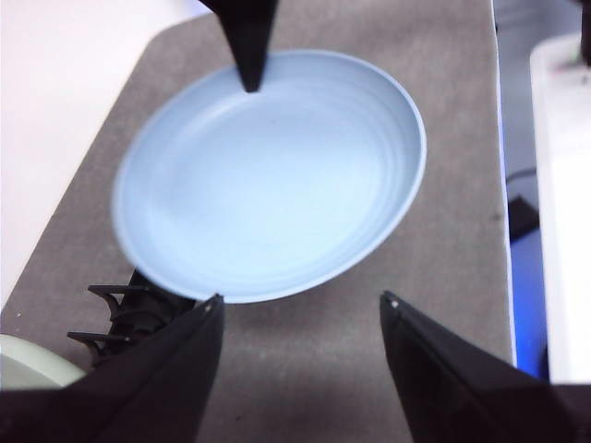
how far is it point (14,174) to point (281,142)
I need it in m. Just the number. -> 0.675
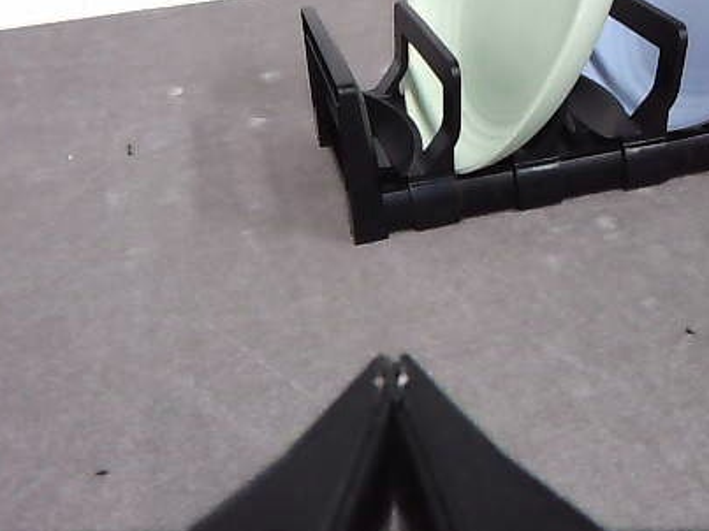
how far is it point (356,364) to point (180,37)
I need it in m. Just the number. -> 0.412
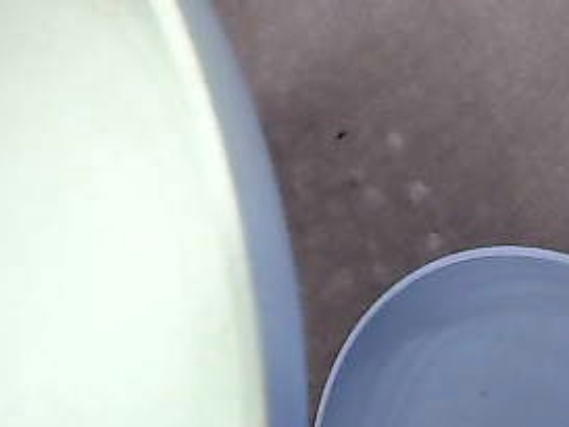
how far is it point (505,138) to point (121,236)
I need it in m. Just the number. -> 0.224
